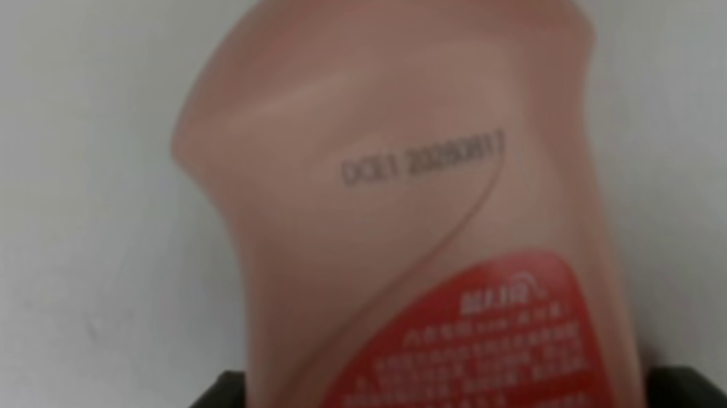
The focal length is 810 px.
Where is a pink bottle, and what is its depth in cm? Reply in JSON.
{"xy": [380, 132], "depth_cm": 8.5}
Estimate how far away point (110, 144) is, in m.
0.117
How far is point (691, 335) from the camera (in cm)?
12.1
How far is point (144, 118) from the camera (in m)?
0.116
